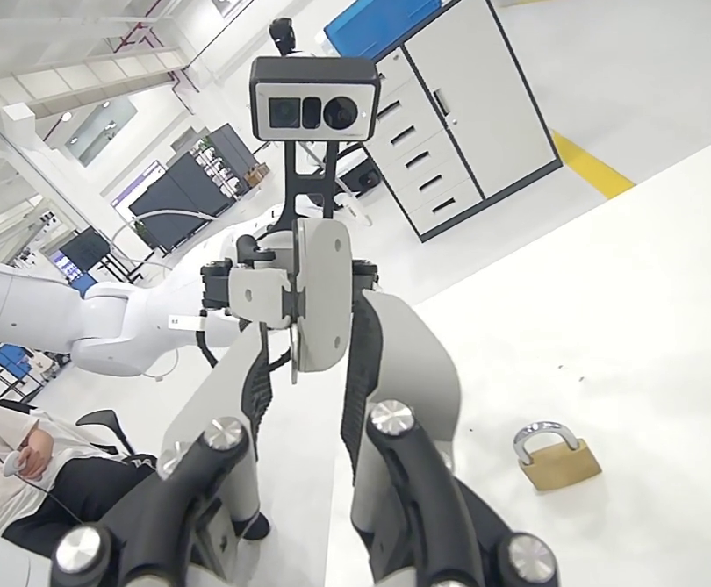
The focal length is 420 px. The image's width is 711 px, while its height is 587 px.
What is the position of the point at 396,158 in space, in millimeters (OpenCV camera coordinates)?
(217, -713, 2249)

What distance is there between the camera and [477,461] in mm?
358

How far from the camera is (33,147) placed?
4683 millimetres

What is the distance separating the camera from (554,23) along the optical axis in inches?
174.72

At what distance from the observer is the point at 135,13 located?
5.671 meters

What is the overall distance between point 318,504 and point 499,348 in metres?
1.302

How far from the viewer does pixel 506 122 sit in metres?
2.173

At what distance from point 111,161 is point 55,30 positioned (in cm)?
169.0

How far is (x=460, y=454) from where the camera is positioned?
1.223ft

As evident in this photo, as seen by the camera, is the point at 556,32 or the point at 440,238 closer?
the point at 440,238

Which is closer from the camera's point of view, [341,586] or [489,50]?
[341,586]

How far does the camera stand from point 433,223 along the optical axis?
243.6 cm

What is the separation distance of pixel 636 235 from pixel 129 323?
0.548m

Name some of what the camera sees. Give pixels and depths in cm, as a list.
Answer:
- table [685,278]: 38.0 cm
- padlock [557,464]: 30.1 cm
- grey drawer cabinet [465,119]: 216.1 cm

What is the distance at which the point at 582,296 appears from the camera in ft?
1.426

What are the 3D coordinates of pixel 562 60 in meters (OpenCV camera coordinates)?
(1.586, -1.798, 3.489)

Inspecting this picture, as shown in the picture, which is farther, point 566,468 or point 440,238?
point 440,238

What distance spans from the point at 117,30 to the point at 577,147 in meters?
6.373
